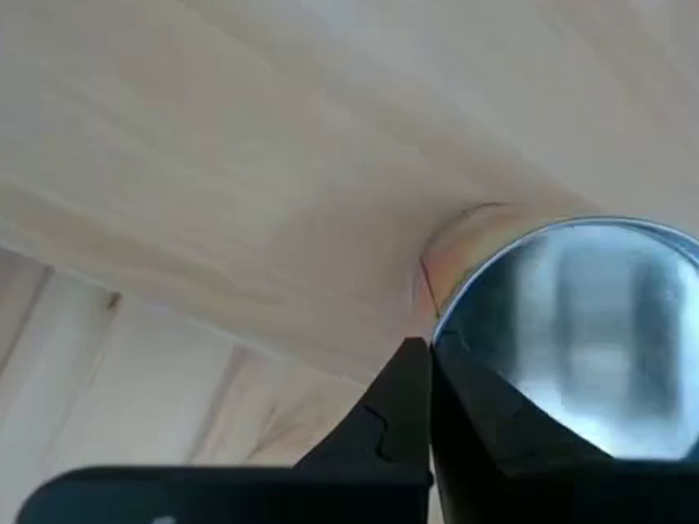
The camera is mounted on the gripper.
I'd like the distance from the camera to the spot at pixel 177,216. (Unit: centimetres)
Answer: 17.5 centimetres
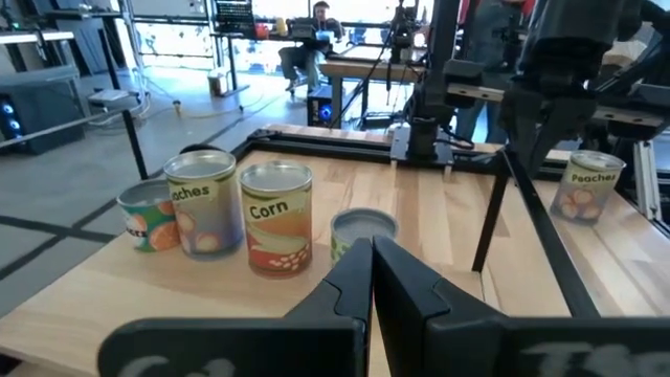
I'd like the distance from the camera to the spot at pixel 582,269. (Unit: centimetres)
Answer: 43.3 centimetres
